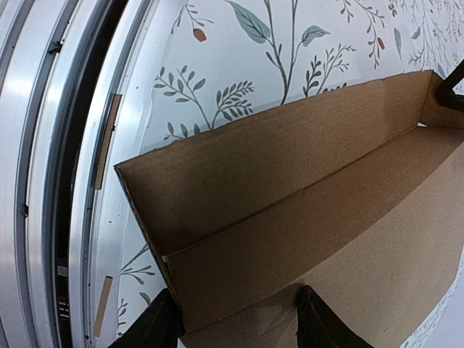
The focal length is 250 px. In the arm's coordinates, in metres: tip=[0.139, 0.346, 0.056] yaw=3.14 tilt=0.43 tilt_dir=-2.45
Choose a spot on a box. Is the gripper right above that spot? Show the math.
Box: at (324, 191)
Spot straight below the gripper: (236, 300)
Gap right in the image: about 0.063 m
Gap up in the image: about 0.033 m
Image right, in the arm's axes = (cos(yaw), sin(yaw)) = (cos(3.14), sin(3.14)) = (-1.000, 0.002)
Image up, in the arm's axes = (-sin(yaw), cos(yaw)) = (-0.002, -1.000)
Move = gap right * image right + gap up * image up = 0.063 * (-1.000, 0.002) + 0.033 * (-0.002, -1.000) = (-0.063, -0.033) m
Goal = tip + move = (0.139, 0.346) + (-0.063, -0.033) = (0.076, 0.313) m
Length of the move = sqrt((-0.063)^2 + (-0.033)^2) = 0.071 m
Lined up (within 0.02 m)? 0.071 >= 0.02, so no
